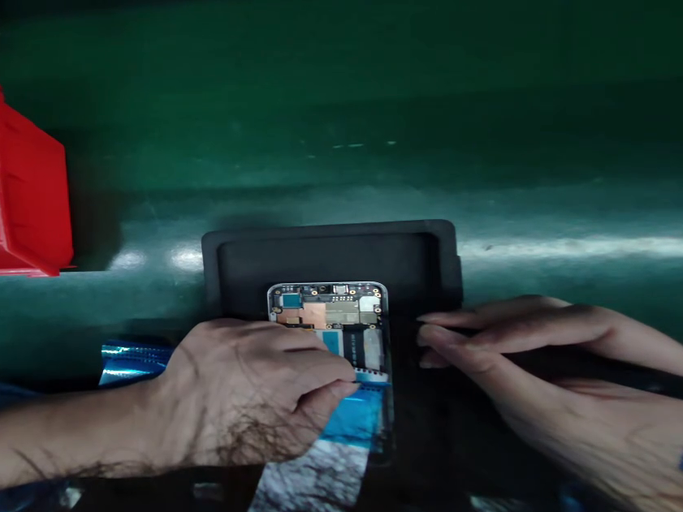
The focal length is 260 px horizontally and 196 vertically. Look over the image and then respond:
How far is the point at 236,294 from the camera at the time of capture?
0.171m

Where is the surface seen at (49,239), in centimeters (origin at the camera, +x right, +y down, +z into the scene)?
(-17.1, -1.4, 10.1)

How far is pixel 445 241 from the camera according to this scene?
209mm

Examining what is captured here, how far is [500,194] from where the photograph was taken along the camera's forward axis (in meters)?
0.246

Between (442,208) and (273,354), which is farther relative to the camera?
(442,208)

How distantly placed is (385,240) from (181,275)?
14.4 centimetres

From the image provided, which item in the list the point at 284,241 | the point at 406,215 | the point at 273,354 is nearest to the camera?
the point at 273,354

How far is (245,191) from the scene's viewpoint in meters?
0.182

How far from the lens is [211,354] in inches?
4.51

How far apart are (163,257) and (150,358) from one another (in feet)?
0.312

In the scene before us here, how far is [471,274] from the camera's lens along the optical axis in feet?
0.797

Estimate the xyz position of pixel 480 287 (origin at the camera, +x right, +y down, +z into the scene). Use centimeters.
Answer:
(8.4, 2.8, 24.4)

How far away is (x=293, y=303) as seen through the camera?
0.184 m

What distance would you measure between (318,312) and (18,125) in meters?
0.243

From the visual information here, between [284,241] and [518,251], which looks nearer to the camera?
[284,241]

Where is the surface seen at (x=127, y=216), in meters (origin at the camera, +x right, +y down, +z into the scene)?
(-0.148, -0.041, 0.148)

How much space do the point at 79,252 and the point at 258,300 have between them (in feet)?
0.481

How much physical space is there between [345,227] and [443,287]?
0.249 feet

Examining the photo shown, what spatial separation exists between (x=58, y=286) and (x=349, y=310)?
218mm

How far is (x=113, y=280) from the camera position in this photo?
0.473 feet

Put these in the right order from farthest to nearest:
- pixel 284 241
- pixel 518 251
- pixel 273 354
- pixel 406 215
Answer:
1. pixel 518 251
2. pixel 406 215
3. pixel 284 241
4. pixel 273 354

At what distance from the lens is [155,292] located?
15.8cm

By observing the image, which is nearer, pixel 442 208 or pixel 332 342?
pixel 332 342
